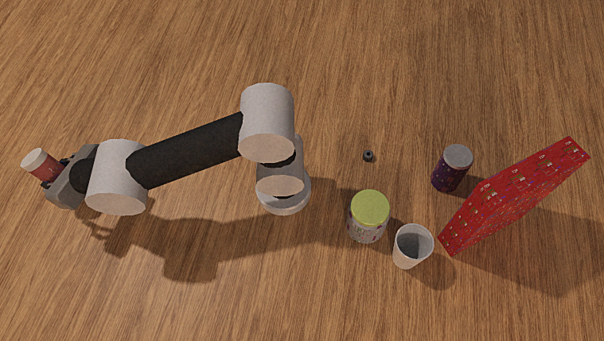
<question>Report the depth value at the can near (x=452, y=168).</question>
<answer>887 millimetres</answer>
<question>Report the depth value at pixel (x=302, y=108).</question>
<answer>1116 millimetres</answer>
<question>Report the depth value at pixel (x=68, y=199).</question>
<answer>804 millimetres</answer>
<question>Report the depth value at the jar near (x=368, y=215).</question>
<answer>843 millimetres</answer>
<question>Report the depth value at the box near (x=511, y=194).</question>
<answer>681 millimetres</answer>
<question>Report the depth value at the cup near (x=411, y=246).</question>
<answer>909 millimetres</answer>
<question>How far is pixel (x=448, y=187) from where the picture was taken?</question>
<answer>956 millimetres</answer>
